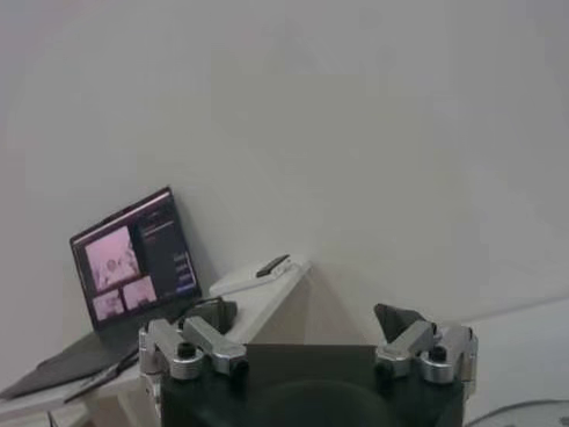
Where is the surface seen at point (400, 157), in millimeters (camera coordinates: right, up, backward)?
(198, 96, -650)

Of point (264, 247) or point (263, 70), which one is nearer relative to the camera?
point (263, 70)

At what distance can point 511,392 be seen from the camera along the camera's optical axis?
471mm

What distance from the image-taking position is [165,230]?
84.7 cm

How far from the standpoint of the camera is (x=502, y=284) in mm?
631

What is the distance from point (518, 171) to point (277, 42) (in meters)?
0.46

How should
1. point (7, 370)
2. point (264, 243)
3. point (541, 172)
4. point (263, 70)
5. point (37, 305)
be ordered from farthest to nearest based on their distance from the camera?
point (7, 370)
point (37, 305)
point (264, 243)
point (263, 70)
point (541, 172)

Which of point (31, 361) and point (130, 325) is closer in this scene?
point (130, 325)

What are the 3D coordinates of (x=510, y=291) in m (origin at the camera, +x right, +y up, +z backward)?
(0.378, -0.130, -0.629)

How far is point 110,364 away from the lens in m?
0.57

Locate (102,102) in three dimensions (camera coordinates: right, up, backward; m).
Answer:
(-0.413, 0.251, -0.864)

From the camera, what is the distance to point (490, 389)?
0.49 meters

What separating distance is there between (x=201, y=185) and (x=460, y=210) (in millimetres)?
506

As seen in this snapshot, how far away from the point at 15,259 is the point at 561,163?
4.302 feet

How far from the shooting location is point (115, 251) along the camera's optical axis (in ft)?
3.00

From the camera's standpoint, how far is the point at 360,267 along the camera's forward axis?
28.15 inches

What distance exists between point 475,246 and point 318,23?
465 millimetres

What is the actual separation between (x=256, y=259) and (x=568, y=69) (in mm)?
610

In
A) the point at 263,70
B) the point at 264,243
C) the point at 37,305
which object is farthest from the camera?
the point at 37,305

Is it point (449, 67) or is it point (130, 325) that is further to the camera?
point (130, 325)

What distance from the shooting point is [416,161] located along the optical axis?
642 millimetres

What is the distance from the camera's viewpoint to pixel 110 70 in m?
0.84

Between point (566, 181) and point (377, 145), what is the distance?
0.950 ft
